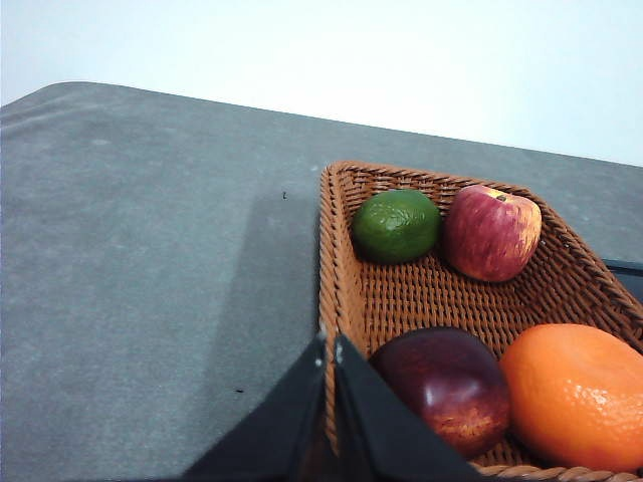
1. If this image were displayed normally, would the red-yellow apple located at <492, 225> show up on the right or left half?
right
2. If the camera's view of one object were obstructed by the other after lining them up, which would be getting obstructed, the red-yellow apple or the orange located at <575, 377>?
the red-yellow apple
3. If the photo were rotated 90 degrees clockwise, which would be further right: the orange located at <575, 377> or the red-yellow apple?
the red-yellow apple
4. Which way would a fan aimed from the green fruit located at <396, 223> at the orange located at <575, 377> push the air, right or left as seen by the camera?
right
5. If you packed items into a bag while scanning the picture left to right, would the green fruit located at <396, 223> go in after the orange located at <575, 377>?
no
